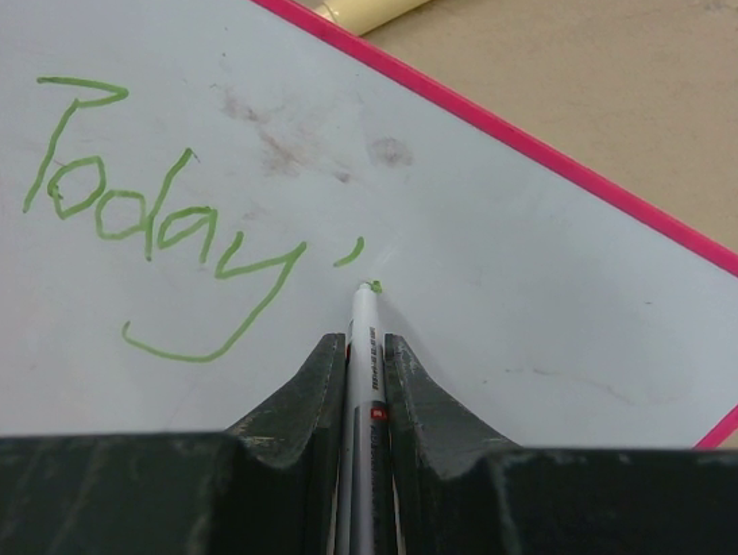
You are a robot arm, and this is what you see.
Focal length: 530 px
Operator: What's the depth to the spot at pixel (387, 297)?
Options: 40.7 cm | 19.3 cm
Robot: 19.3 cm
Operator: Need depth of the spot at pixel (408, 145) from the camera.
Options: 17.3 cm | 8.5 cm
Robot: 17.3 cm
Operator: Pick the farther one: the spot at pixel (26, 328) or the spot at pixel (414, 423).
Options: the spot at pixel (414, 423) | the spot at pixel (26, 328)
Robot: the spot at pixel (26, 328)
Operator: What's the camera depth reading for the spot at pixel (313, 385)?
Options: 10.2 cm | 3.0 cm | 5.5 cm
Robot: 10.2 cm
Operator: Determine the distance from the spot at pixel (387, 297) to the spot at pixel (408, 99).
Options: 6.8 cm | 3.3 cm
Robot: 6.8 cm
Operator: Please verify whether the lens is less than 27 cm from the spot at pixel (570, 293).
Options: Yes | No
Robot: Yes
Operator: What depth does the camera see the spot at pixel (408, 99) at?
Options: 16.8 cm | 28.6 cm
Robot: 16.8 cm
